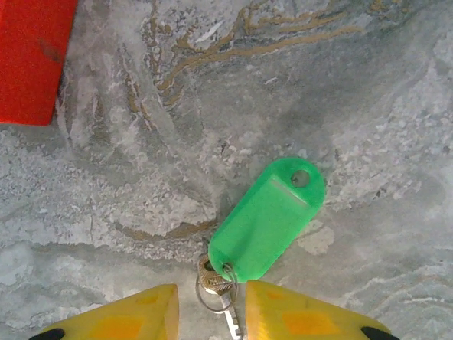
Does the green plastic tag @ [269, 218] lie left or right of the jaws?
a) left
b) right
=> b) right
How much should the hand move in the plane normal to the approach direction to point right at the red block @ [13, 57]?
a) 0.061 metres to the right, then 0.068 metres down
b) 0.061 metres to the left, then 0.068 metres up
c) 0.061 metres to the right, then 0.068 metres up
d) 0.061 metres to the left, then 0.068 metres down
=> b) 0.061 metres to the left, then 0.068 metres up
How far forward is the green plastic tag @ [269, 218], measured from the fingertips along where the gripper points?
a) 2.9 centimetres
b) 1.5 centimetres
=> b) 1.5 centimetres
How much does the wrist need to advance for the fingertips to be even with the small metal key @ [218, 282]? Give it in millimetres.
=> 14 millimetres
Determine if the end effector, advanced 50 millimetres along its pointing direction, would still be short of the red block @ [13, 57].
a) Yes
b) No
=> b) No
